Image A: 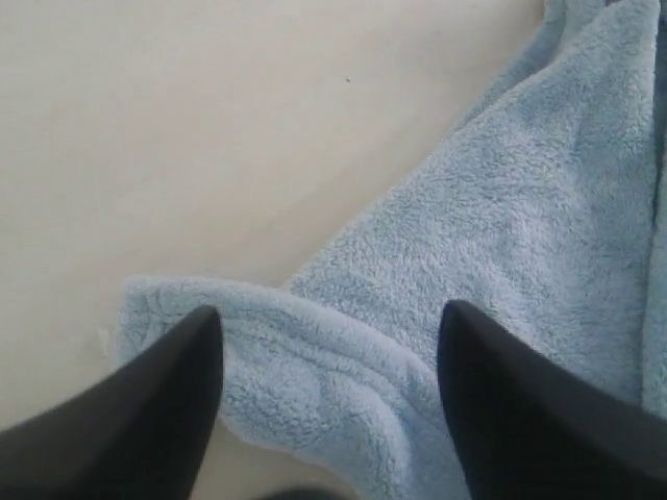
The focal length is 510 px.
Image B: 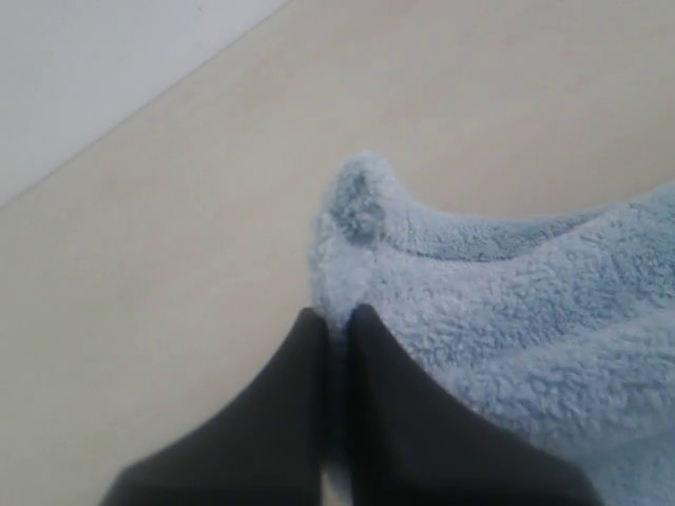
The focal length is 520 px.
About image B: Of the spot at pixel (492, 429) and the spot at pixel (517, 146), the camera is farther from the spot at pixel (517, 146).
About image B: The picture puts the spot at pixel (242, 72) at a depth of 48.2 cm.
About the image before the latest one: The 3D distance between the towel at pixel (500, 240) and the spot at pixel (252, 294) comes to 12.8 cm.
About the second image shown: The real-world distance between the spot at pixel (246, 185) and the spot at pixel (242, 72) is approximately 13.3 cm.
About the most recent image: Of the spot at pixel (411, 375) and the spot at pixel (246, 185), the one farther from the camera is the spot at pixel (246, 185).
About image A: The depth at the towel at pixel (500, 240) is 25.4 cm.
